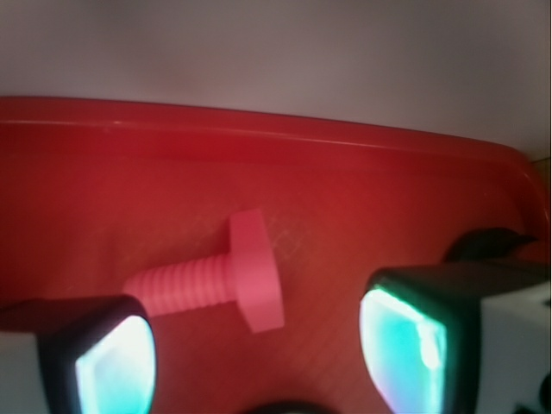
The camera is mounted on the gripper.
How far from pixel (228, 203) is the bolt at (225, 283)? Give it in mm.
37 mm
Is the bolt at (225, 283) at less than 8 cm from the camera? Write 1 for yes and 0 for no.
0
